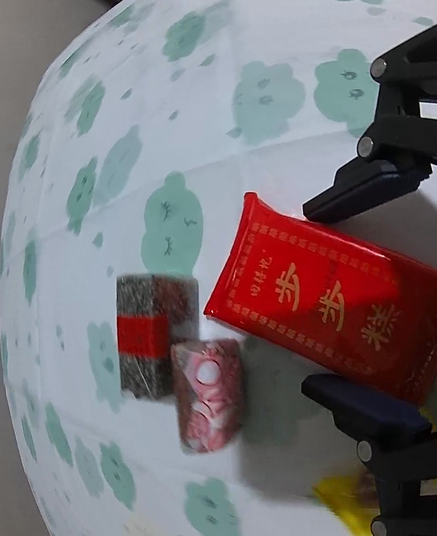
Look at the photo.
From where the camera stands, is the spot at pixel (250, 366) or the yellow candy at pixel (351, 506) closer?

yellow candy at pixel (351, 506)

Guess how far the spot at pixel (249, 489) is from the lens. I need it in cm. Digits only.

12.5

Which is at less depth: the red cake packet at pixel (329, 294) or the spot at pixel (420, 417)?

spot at pixel (420, 417)

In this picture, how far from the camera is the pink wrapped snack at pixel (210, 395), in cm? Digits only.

10.9

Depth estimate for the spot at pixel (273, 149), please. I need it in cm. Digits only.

14.0

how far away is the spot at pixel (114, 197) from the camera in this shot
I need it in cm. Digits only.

20.3

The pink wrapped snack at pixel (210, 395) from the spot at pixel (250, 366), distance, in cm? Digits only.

3.2

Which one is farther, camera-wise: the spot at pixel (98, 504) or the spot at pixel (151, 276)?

spot at pixel (98, 504)

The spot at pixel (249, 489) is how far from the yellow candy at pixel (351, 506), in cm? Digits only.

6.2

